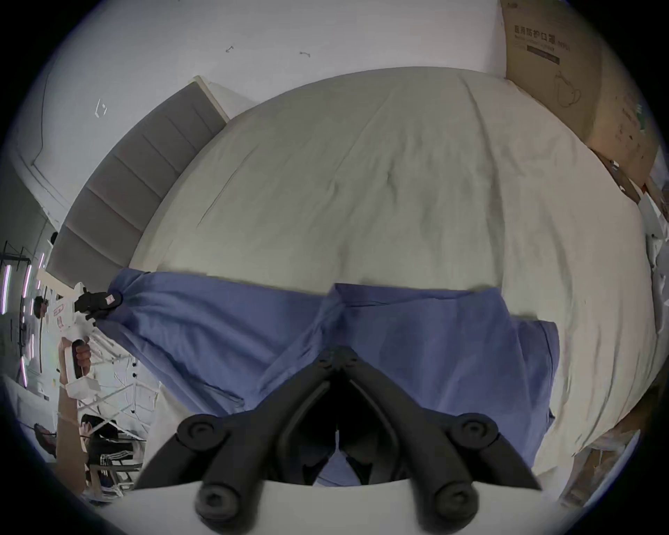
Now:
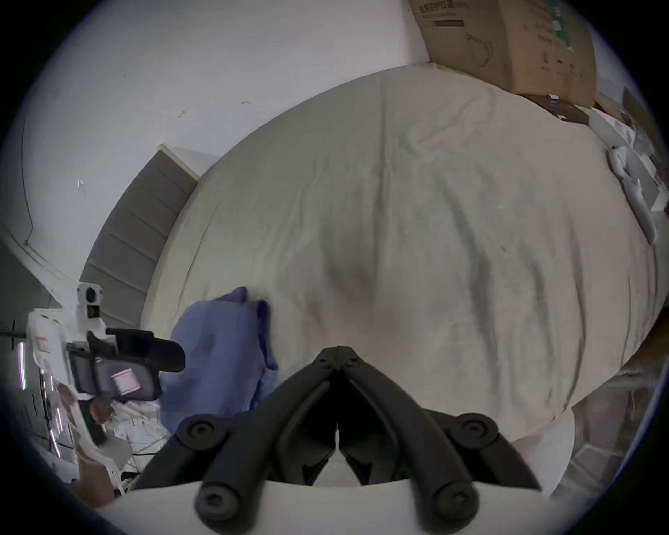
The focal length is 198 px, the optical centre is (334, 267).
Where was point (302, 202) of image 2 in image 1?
[392, 172]
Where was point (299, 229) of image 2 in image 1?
[389, 204]
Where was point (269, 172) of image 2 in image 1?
[334, 126]
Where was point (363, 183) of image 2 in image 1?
[472, 178]
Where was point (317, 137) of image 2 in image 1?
[399, 108]
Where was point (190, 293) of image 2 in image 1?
[199, 245]
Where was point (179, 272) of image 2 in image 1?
[189, 215]
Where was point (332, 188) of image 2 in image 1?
[432, 169]
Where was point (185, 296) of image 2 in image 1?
[192, 248]
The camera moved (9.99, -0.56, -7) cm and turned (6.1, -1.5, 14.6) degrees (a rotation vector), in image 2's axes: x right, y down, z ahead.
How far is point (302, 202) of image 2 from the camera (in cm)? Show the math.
Match in image 1: (392, 172)
Lens distortion: too large to triangulate
Depth ~ 30.7 cm
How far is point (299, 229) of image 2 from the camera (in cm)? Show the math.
Match in image 1: (389, 204)
Lens distortion: small
Corrected for the turn = (389, 204) rotated by (-6.1, 1.5, -14.6) degrees = (378, 214)
Parallax in x = 378 - 299 = 79 px
Pixels from centre = 378 - 334 = 44 px
Depth = (focal length * move right - pixels from centre * move ahead) / parallax = (198 * 9.99 - 44 * (-7)) / 79 = (1978.02 - (-308)) / 79 = 2286.02 / 79 = 28.9 cm
